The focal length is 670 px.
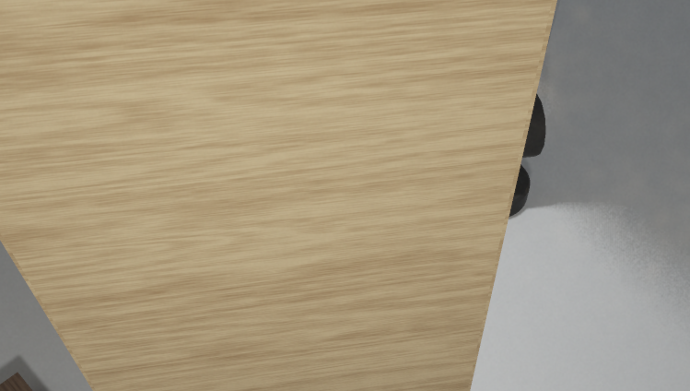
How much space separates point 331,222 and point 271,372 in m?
0.235

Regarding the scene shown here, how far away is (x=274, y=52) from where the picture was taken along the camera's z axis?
0.429m

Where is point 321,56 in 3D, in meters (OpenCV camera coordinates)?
(-0.016, -0.090, 0.436)

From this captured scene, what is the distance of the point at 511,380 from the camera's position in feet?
2.753

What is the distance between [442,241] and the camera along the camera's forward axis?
0.588 meters

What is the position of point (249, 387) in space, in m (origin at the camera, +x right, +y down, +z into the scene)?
(-0.104, 0.208, 0.723)

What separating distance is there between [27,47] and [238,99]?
130 mm

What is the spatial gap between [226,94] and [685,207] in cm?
85.8

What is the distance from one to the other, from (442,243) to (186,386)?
0.320 m

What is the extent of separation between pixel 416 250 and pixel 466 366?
9.06 inches

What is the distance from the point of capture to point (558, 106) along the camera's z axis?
1.224 metres

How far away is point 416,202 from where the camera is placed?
0.547 metres

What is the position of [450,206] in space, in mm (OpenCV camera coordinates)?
(88, 9, 556)

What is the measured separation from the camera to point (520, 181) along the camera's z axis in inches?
40.95

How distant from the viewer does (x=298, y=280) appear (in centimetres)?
60.1

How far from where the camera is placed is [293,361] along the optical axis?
27.40 inches

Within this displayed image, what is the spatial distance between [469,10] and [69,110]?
26.8 centimetres

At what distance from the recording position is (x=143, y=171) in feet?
1.596
